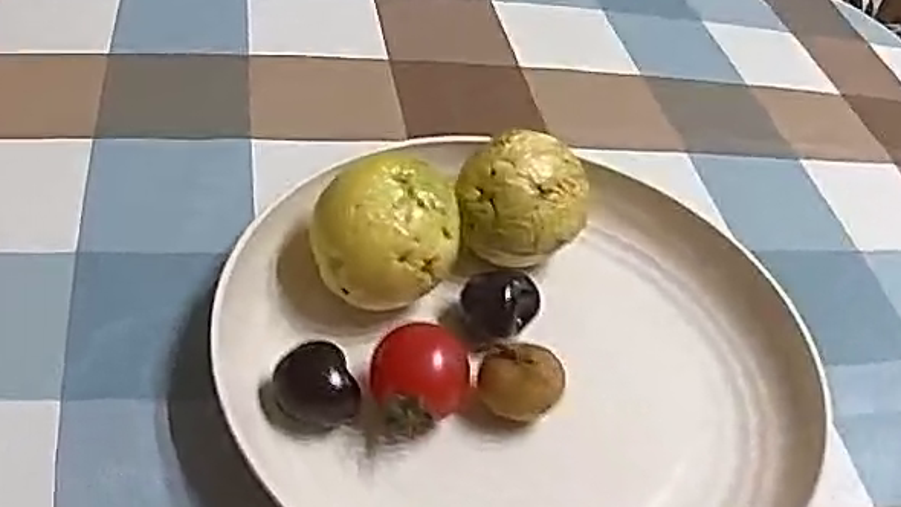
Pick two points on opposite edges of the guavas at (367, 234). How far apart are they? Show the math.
Physical span: about 5.5 cm
Endpoints: (307, 242), (460, 223)
Span in pixels = sqrt((460 - 307)^2 + (242 - 223)^2) = 154 px
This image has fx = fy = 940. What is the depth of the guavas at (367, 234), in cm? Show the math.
Depth = focal length * physical span / span in pixels = 940 * 5.5 / 154 = 33.6 cm
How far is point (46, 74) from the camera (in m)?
0.428
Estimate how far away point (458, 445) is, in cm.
32.3
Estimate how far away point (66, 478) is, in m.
0.280
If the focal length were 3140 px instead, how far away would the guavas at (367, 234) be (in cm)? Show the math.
Depth = focal length * physical span / span in pixels = 3140 * 5.5 / 154 = 112.1 cm
